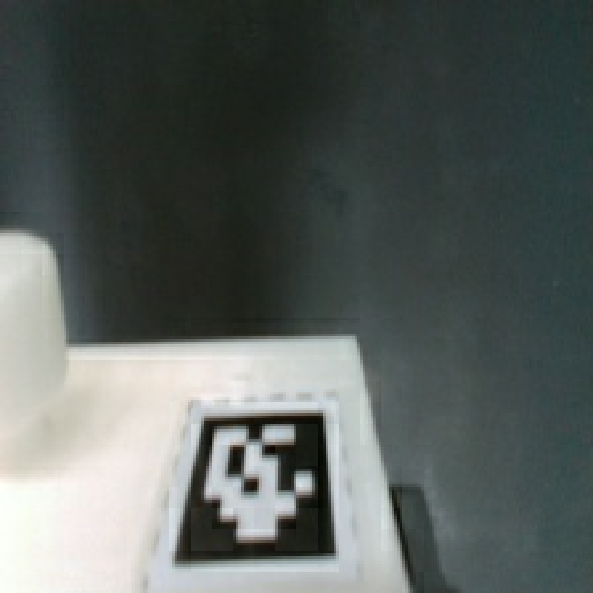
[INFO] the spot at (469, 96) camera range: 5.1 inches
[INFO] depth reading for the spot at (165, 165): 5.1 inches
[INFO] est. distance the spot at (546, 303) to the spot at (459, 514): 2.1 inches
[INFO] camera-to-spot at (509, 202) distance: 5.4 inches
[INFO] sensor-to-spot at (459, 514) distance: 6.2 inches
[INFO] estimated depth of the spot at (475, 334): 5.7 inches
[INFO] distance from camera to the spot at (319, 56): 4.9 inches
[INFO] the spot at (546, 303) depth from viewpoint: 5.7 inches
